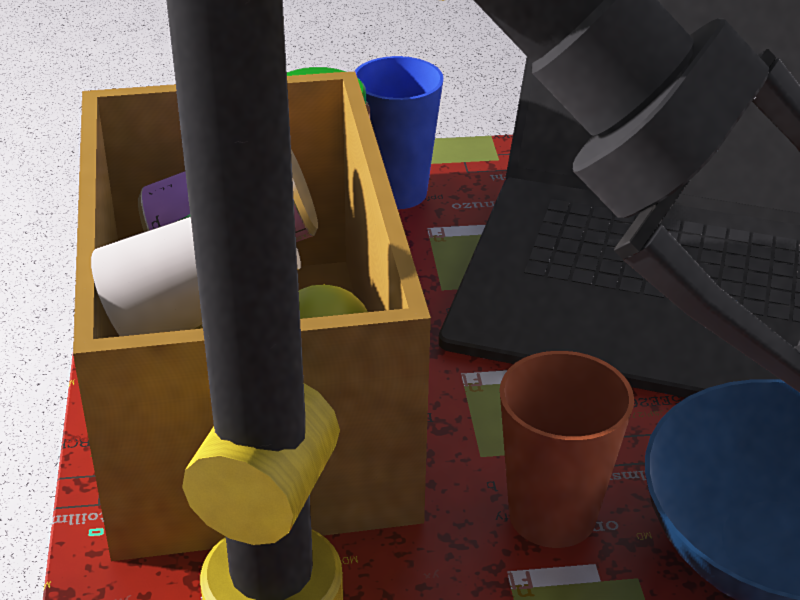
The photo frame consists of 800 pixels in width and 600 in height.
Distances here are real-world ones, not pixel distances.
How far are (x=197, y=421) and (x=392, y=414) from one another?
116 mm

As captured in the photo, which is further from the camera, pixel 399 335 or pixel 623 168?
pixel 399 335

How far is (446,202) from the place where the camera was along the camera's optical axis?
115.8 cm

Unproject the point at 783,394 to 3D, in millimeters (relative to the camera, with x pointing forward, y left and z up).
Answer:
(882, -255, -63)

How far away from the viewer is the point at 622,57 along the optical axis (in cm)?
50.3

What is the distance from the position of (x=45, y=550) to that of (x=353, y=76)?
0.98 meters

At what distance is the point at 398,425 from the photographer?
0.80 meters

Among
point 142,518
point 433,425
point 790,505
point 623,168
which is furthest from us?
point 433,425

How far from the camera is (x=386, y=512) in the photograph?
2.780 feet

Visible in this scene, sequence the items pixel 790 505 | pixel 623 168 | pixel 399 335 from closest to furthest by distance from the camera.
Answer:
pixel 623 168 < pixel 399 335 < pixel 790 505

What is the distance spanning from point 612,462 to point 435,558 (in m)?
0.13

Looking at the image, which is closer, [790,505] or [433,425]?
[790,505]

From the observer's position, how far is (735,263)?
106.8 centimetres

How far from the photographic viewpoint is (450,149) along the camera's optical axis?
1.23 m

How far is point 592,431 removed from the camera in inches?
33.45

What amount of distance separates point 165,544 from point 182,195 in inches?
9.45

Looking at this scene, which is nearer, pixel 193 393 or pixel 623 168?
pixel 623 168

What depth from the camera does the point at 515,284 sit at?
1.04 metres

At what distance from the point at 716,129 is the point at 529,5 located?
85mm

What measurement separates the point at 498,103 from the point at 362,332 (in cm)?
196.6

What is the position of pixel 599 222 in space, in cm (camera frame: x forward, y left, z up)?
(111.3, -16.8, 6.5)

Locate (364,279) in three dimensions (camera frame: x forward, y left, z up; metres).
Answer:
(0.965, 0.026, 0.015)

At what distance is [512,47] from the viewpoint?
2857 mm
